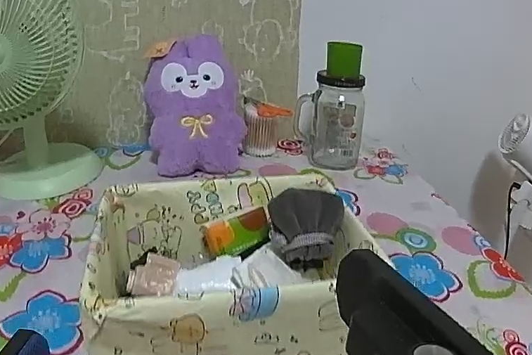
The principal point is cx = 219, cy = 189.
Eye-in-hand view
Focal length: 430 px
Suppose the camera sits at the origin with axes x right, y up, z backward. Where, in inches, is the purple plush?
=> (-1.7, 5.8, -23.7)
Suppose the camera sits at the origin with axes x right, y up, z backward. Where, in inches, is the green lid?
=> (6.7, 8.4, -22.8)
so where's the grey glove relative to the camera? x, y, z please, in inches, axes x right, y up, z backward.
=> (2.2, -0.5, -12.4)
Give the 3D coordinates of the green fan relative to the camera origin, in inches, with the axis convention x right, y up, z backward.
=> (-10.2, 6.3, -16.9)
